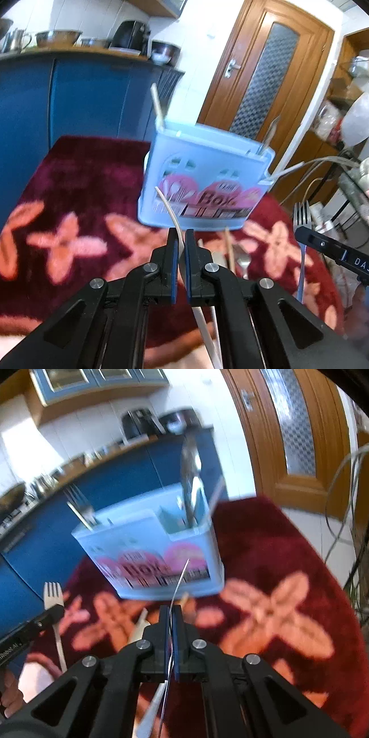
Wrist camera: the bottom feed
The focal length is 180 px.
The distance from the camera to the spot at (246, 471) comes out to 135.3 cm.
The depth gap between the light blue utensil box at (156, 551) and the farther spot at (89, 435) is 73.0 cm.
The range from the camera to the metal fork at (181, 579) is 23.4 cm.
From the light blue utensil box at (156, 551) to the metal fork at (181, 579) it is 5.5 cm.
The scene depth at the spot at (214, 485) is 141.1 cm.
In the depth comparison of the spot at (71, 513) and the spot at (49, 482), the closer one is the spot at (71, 513).
